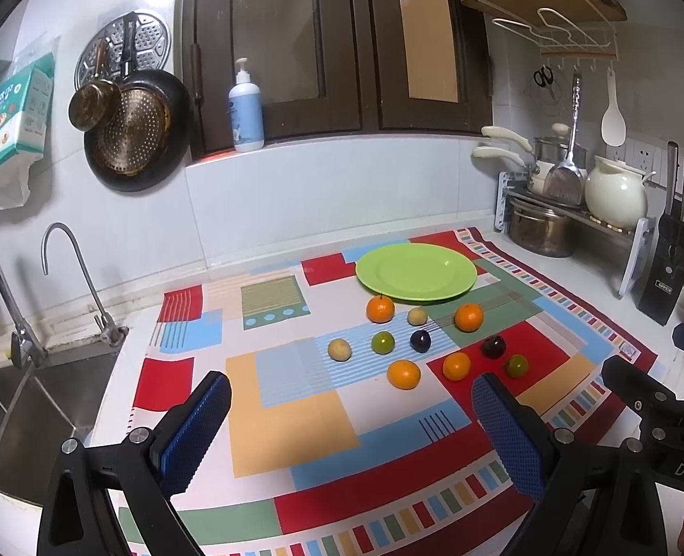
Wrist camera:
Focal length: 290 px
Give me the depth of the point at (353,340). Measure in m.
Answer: About 0.383 m
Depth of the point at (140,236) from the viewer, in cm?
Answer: About 46.5 cm
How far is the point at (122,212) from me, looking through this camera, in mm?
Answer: About 432 mm
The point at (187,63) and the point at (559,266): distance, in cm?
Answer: About 87.7 cm
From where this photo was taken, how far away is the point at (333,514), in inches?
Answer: About 7.2 in
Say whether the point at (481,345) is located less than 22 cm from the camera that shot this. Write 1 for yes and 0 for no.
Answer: 0
